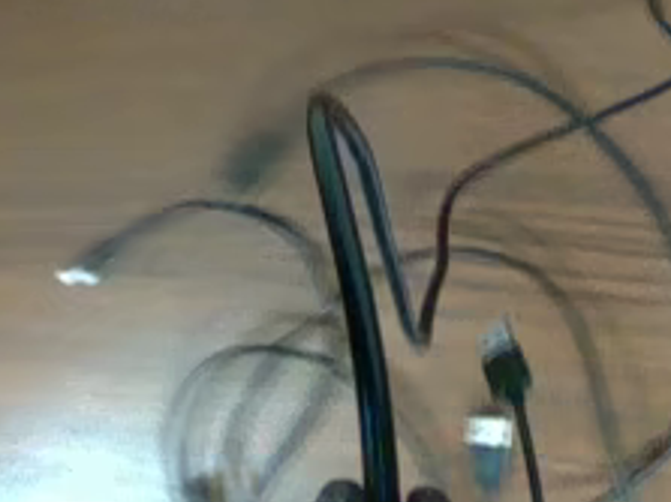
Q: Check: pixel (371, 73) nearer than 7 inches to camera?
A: No.
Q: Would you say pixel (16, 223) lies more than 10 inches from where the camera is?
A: Yes.
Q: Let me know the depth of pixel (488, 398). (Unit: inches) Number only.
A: 16.4
